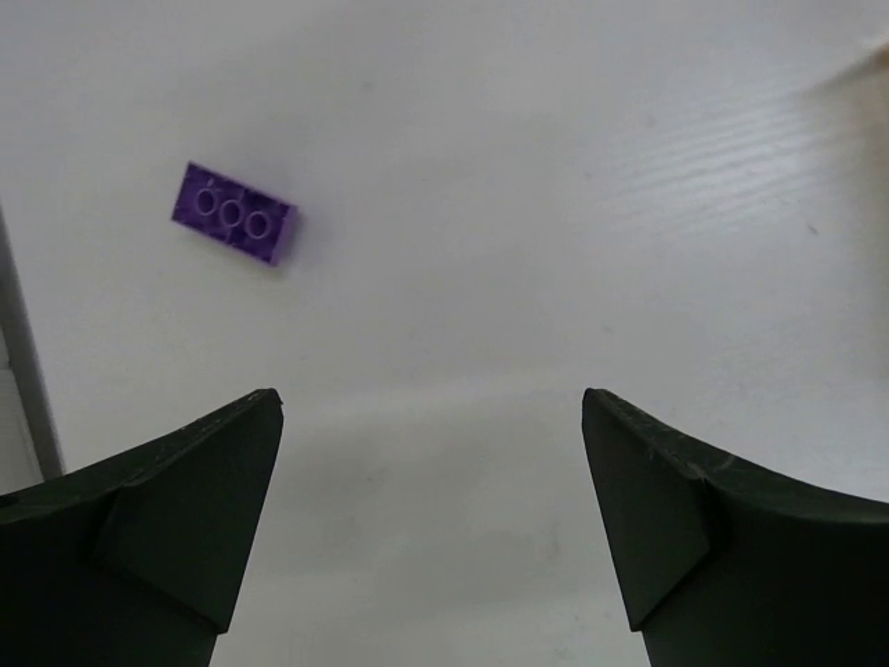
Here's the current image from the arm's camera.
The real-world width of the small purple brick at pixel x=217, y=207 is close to 3.0 centimeters.
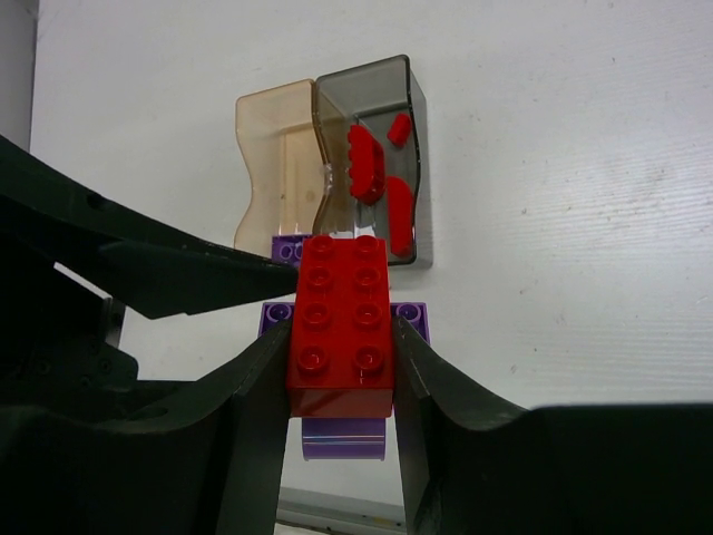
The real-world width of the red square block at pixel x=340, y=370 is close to 3.0 centimeters.
